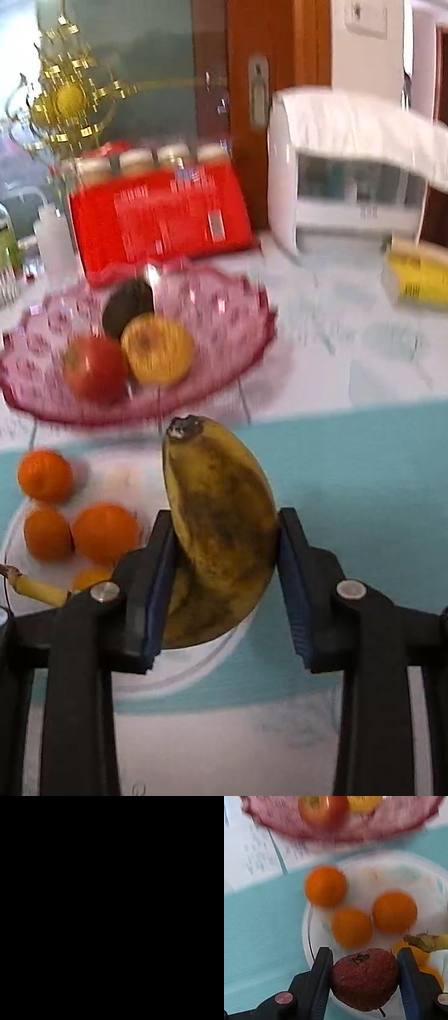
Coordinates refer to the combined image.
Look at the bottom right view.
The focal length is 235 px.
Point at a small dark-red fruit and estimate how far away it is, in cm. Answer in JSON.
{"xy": [364, 984], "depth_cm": 9.6}
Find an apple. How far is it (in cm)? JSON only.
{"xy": [322, 805], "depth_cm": 25.8}
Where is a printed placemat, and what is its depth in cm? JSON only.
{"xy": [242, 942], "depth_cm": 22.6}
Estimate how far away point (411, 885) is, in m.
0.276
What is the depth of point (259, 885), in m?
0.262
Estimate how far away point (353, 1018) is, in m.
0.197
